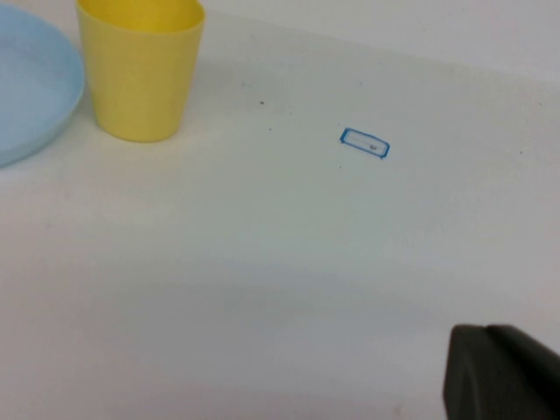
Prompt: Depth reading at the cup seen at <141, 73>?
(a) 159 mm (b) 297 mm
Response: b

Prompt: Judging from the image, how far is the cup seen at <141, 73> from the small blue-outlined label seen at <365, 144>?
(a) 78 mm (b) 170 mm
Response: b

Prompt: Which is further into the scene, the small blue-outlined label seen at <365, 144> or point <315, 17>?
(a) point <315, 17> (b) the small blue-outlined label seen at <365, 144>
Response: a

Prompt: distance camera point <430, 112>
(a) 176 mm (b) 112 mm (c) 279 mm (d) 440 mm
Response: d

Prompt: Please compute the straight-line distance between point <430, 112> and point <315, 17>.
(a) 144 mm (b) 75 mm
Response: a

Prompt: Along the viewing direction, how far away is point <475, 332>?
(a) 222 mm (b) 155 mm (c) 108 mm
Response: c

